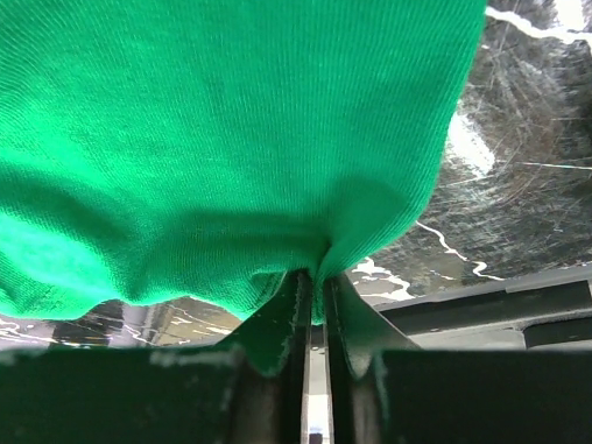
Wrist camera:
What's the camera depth reading for the spot at pixel column 133, row 335 (centimetres)? Just the number. 26.1
From the spot at pixel column 438, row 248, how far is the spot at pixel column 540, row 87 (centimetres)? Just the number. 6.8
Camera distance of the spot at pixel column 438, row 248 (centimetres)? Just the number. 13.8
